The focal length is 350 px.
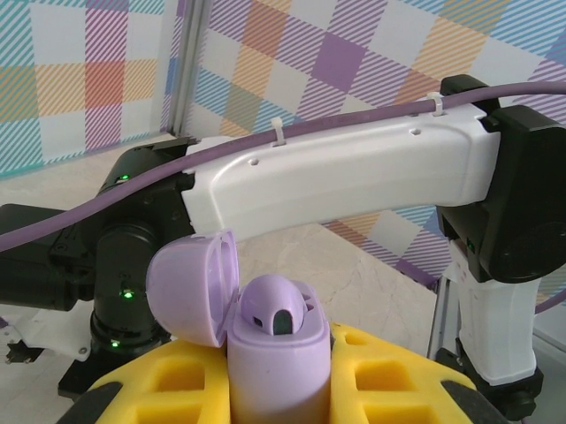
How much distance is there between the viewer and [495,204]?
205 millimetres

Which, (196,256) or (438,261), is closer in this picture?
(196,256)

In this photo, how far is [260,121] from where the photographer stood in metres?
0.810

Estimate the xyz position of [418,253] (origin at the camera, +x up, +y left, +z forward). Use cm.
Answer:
(-8.9, -30.6, 75.2)

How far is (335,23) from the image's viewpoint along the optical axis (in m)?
0.655

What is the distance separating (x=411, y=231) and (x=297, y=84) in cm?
39.8

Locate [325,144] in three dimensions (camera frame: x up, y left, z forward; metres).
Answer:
(0.039, -0.027, 0.199)

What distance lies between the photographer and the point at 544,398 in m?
0.563

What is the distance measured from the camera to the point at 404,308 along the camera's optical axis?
621 mm

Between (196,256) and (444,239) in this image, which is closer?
(196,256)

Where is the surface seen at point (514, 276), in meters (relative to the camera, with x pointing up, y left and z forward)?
(-0.043, -0.163, 0.236)

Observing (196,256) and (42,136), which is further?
(42,136)

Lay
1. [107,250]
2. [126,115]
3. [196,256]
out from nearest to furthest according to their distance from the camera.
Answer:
[196,256] < [107,250] < [126,115]

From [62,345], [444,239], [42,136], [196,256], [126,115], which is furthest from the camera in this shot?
[126,115]

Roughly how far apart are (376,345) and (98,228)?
176mm

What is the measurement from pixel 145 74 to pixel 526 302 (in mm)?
774

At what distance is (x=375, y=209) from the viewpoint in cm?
21.8

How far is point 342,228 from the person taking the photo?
2.670 ft

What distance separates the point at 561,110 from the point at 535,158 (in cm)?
50.7

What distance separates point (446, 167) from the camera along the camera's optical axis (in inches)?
7.83

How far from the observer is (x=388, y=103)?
668 millimetres

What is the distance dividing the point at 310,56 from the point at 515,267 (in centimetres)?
59.6

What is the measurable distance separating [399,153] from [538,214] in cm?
9.3
